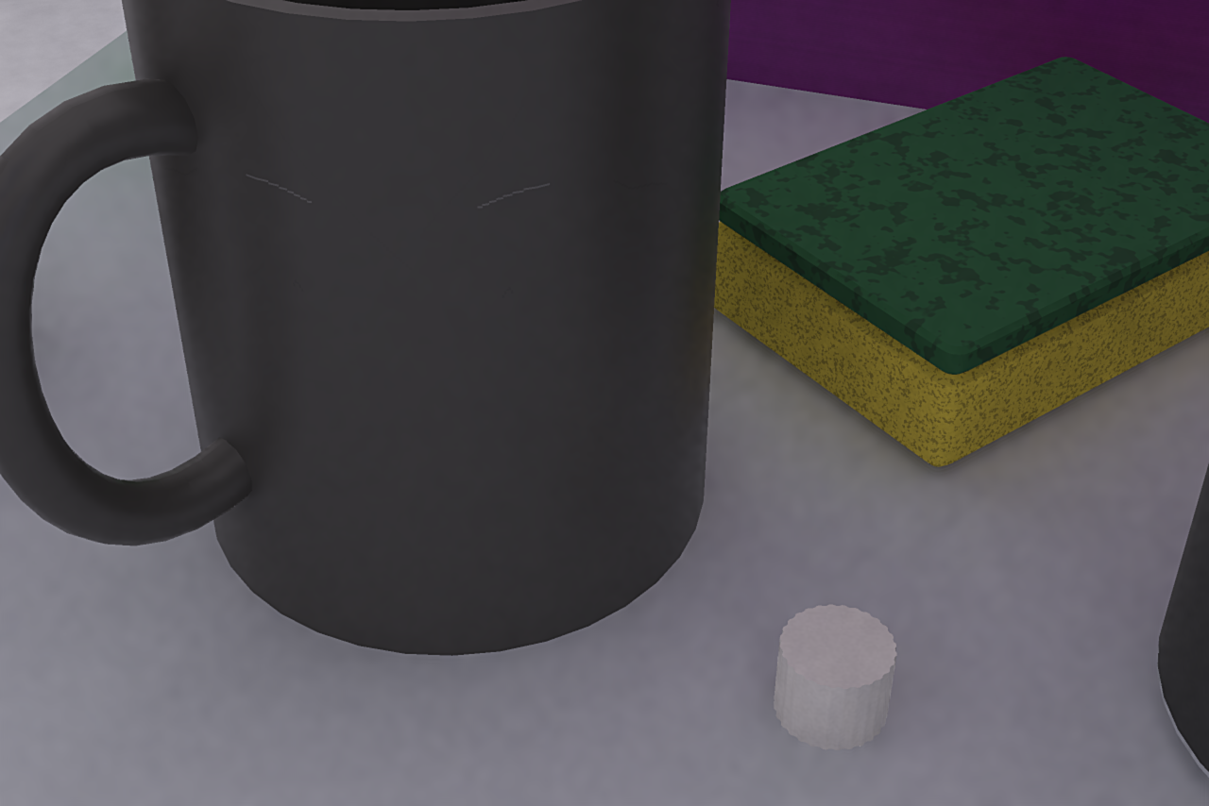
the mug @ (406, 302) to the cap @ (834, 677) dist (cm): 8.3
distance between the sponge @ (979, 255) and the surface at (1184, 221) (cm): 4.3
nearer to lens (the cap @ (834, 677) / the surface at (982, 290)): cap @ (834, 677)
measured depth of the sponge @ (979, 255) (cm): 31.8
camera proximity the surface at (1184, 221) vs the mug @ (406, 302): mug @ (406, 302)
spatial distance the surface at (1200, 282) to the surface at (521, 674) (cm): 15.6
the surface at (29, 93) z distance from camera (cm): 190.6
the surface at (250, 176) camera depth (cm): 22.8
